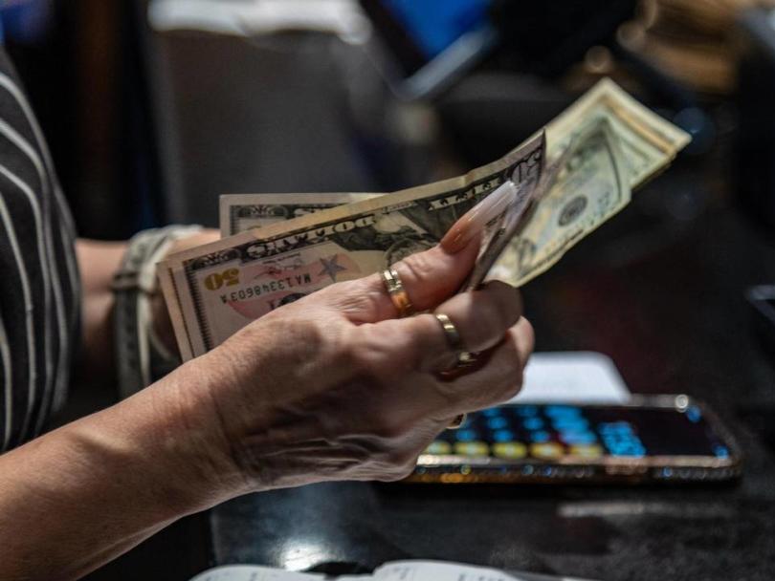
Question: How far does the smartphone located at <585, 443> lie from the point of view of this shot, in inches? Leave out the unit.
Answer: 24.6

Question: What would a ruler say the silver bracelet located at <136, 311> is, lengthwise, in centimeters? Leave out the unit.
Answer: 7.2

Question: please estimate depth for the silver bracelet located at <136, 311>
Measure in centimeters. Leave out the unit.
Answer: 64.3

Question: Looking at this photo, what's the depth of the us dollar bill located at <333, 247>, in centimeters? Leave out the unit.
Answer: 52.5

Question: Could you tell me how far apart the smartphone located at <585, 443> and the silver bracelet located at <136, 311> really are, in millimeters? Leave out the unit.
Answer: 199

